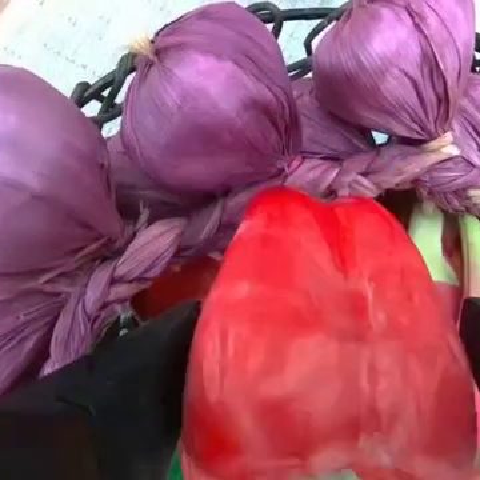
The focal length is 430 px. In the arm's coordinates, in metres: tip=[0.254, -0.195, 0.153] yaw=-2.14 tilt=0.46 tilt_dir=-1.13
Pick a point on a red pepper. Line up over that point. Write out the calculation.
Red pepper: at (327, 332)
Going straight down, the gripper lands at: (331, 319)
Gap right in the picture: about -0.007 m
Gap up in the picture: about 0.000 m
Picture right, in the arm's axes = (cos(yaw), sin(yaw)) = (cos(-2.14), sin(-2.14)) = (-0.539, -0.842)
Picture up, in the arm's axes = (-sin(yaw), cos(yaw)) = (0.842, -0.539)
Move = gap right * picture right + gap up * picture up = -0.007 * (-0.539, -0.842) + 0.000 * (0.842, -0.539) = (0.004, 0.006) m
New position = tip + move = (0.254, -0.195) + (0.004, 0.006) = (0.258, -0.189) m
Length of the move = sqrt(0.004^2 + 0.006^2) = 0.007 m
Lined up to begin with (within 0.02 m)? 0.007 < 0.02, so yes
